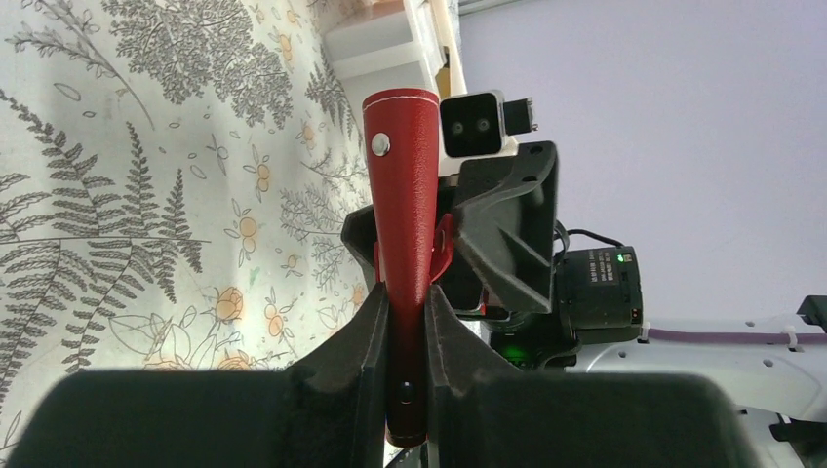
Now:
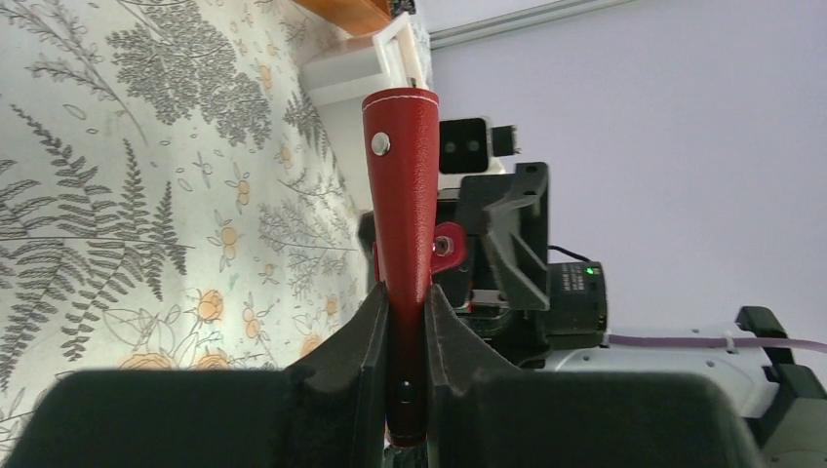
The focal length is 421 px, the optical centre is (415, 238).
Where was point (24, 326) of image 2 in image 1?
[18, 342]
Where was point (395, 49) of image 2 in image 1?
[427, 13]
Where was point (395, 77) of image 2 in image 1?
[427, 45]
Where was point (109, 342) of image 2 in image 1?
[117, 353]
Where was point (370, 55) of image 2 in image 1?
[399, 20]
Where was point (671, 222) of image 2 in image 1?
[717, 202]
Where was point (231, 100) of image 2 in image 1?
[248, 75]
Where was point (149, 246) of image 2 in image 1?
[160, 242]
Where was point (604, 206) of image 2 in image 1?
[643, 184]
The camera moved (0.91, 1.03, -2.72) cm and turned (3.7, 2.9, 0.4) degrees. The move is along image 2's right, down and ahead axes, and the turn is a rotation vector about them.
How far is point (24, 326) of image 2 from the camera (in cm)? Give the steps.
Match in image 1: (18, 342)
Lens distortion: small
With the camera's turn undone = (18, 342) rotated by (-3.7, -2.9, -0.4) degrees = (-32, 381)
Parallax in x = -32 - 24 = -56 px
Pixels from centre = -32 - 415 = -447 px
Depth = (focal length * move right - pixels from centre * move ahead) / parallax = (421 * 0.91 - (-447) * (-2.72)) / (-56) = (383.11 - 1215.84) / (-56) = -832.73 / (-56) = 14.9 cm
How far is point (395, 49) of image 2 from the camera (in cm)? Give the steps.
Match in image 1: (427, 13)
Lens distortion: small
With the camera's turn undone = (427, 13) rotated by (-3.7, -2.9, -0.4) degrees = (404, 47)
Parallax in x = 404 - 395 = 9 px, too small to triangulate
Estimated depth ~ 36.7 cm
